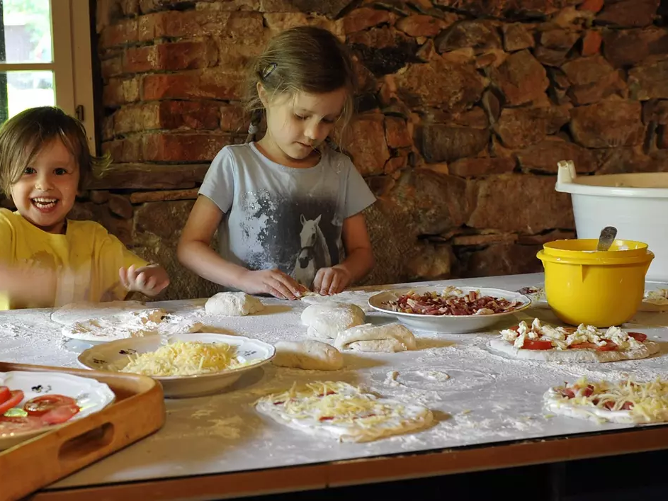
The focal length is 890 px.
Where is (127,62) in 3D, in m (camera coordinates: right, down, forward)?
(-0.63, -0.57, 2.68)

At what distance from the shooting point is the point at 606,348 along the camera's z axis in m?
1.41

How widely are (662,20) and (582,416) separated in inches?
91.2

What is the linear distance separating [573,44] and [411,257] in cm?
86

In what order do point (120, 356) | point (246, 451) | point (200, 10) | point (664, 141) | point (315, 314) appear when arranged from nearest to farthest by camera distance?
1. point (246, 451)
2. point (120, 356)
3. point (315, 314)
4. point (200, 10)
5. point (664, 141)

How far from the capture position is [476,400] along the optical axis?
118 cm

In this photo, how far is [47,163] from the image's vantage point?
1945mm

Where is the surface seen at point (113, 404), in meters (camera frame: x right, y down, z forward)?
(-0.25, 0.17, 0.98)

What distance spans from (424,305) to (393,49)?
1.36 m

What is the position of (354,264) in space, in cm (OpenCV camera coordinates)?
(5, 4, 237)

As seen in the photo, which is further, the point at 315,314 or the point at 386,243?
the point at 386,243

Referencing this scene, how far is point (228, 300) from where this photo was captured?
172 cm

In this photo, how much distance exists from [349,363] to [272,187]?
3.41 feet

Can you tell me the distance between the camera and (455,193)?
2.96 metres

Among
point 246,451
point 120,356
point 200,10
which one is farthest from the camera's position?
point 200,10

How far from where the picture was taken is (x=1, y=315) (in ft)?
5.50

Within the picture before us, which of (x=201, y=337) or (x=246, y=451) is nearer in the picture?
(x=246, y=451)

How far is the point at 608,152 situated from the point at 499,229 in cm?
45

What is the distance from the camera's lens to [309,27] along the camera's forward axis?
2.45 m

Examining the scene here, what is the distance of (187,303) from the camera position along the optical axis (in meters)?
1.84

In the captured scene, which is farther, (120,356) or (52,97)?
(52,97)

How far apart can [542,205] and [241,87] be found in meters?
1.10

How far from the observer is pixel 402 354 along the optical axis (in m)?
1.42
